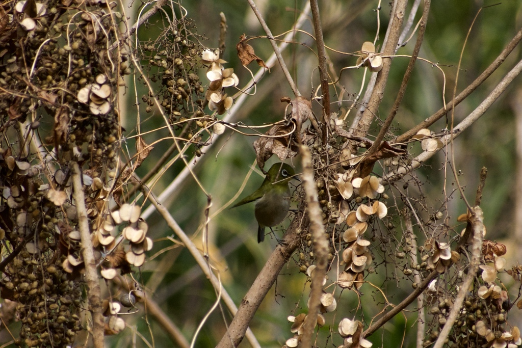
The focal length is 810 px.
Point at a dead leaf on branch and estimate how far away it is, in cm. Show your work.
Pixel: (284, 134)
Endpoints: (258, 166), (310, 102)
Apparent span = √((310 − 258)² + (166 − 102)²) = 82 px
True span ≈ 9.1 cm
Distance = focal length × true span / apparent span = 810 × 9.1 / 82 = 89.9 cm
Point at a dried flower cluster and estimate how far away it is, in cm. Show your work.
Pixel: (218, 82)
Endpoints: (214, 50), (223, 113)
Apparent span = √((223 − 214)² + (113 − 50)²) = 64 px
True span ≈ 6.7 cm
Distance = focal length × true span / apparent span = 810 × 6.7 / 64 = 84.8 cm
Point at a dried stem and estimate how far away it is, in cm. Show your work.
Pixel: (400, 304)
Endpoints: (363, 337), (438, 272)
Apparent span = √((438 − 363)² + (337 − 272)²) = 99 px
True span ≈ 10.2 cm
Distance = focal length × true span / apparent span = 810 × 10.2 / 99 = 83.5 cm
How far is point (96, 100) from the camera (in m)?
0.77
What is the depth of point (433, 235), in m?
0.84
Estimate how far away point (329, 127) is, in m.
0.88
